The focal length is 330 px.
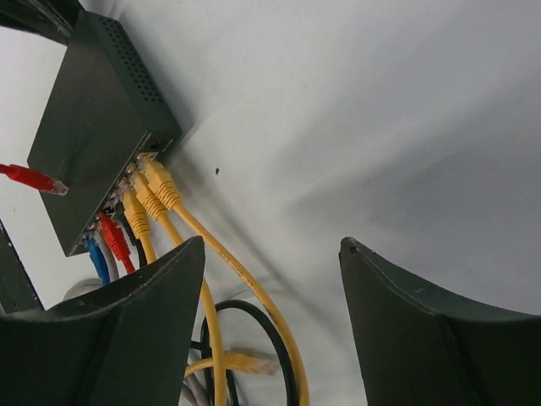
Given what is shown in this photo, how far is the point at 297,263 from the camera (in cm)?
19.1

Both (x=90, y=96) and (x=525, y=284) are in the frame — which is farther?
(x=90, y=96)

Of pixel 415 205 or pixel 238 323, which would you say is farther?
pixel 238 323

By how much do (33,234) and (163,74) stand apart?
0.296 metres

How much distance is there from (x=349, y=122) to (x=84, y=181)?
0.187 m

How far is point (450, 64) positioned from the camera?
0.424 ft

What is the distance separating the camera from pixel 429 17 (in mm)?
129

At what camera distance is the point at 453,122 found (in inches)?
5.25

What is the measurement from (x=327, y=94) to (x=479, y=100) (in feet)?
0.209

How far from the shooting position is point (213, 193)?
0.696 feet

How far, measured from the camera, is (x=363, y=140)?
6.07 inches

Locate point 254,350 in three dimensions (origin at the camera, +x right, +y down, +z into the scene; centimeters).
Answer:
(-1.3, 10.0, 22.6)

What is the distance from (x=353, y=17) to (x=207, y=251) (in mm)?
164

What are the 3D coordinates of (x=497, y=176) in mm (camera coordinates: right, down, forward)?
(89, -11, 130)

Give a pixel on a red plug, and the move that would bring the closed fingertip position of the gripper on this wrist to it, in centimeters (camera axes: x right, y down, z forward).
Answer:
(112,237), offset (-11.2, 0.6, 8.2)

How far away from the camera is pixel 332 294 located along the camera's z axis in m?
0.184

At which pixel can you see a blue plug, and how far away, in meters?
(95, 256), 0.249 meters

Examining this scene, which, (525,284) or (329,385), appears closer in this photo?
(525,284)

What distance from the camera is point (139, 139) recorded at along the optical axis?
0.191 m
